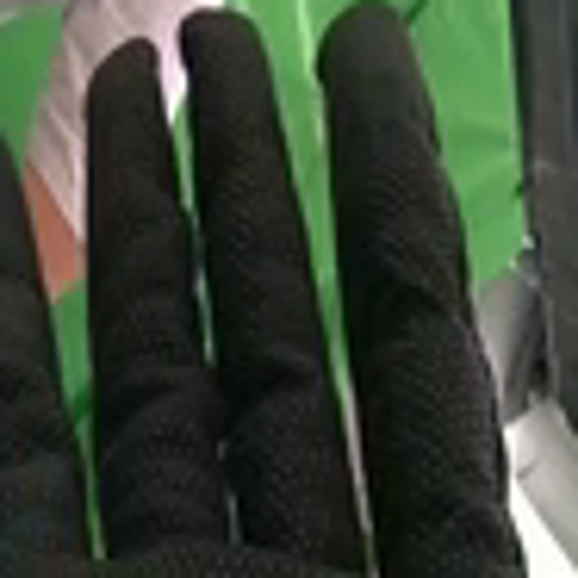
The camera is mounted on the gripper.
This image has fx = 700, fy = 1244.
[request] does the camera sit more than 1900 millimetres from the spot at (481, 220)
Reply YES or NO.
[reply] NO.
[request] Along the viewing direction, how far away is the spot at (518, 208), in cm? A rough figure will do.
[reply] 147 centimetres.
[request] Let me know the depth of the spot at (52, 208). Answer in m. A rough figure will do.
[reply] 0.65 metres.
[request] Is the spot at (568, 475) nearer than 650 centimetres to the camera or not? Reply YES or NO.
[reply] YES.
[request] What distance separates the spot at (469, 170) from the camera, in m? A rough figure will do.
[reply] 1.43 metres.
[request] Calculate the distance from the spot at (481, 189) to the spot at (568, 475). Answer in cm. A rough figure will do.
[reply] 198 centimetres.
